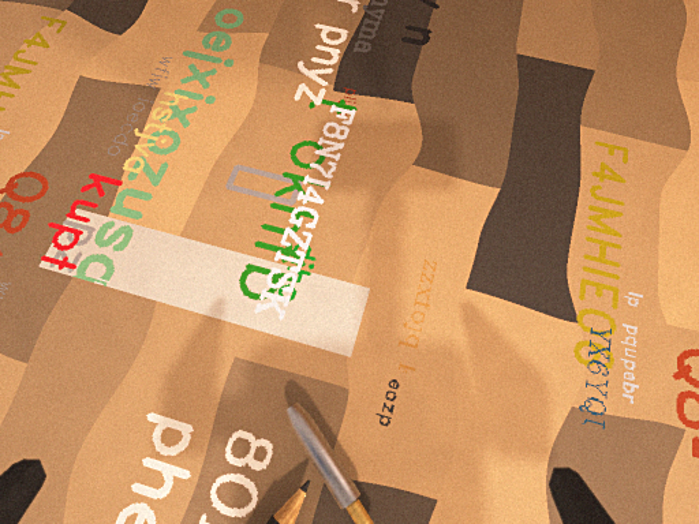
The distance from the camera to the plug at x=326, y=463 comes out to 16.2 centimetres.
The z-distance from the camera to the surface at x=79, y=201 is 21.2 centimetres.
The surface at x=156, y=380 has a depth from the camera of 18.1 centimetres.
